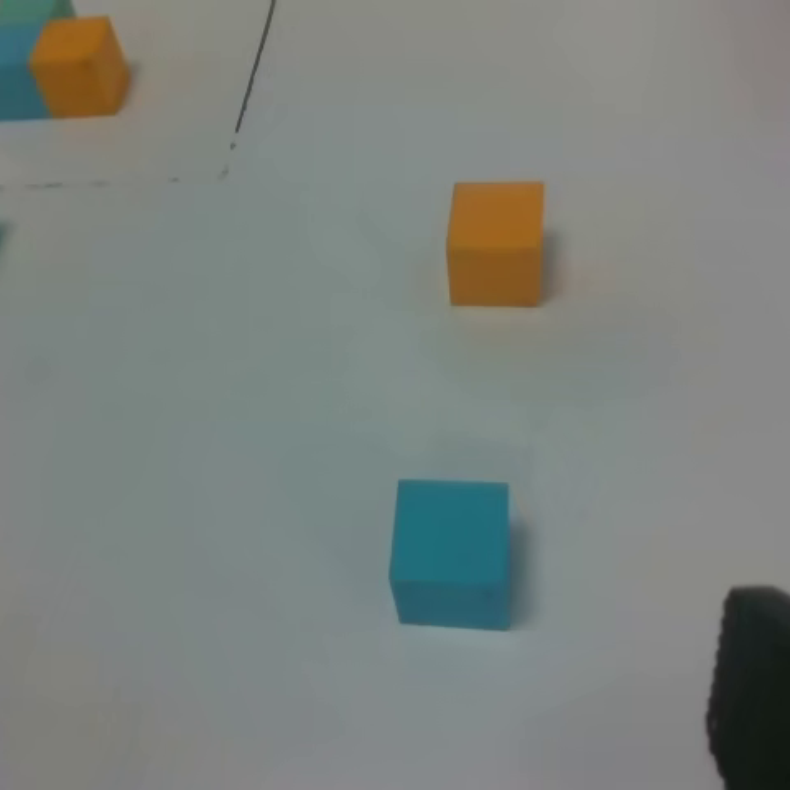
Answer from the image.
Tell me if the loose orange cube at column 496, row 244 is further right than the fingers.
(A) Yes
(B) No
(A) Yes
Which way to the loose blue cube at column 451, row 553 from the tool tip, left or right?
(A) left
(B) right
(B) right
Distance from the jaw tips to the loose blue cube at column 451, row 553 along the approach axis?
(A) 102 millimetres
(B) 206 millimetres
(B) 206 millimetres
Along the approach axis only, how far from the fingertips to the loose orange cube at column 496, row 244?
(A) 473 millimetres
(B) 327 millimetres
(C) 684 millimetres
(B) 327 millimetres
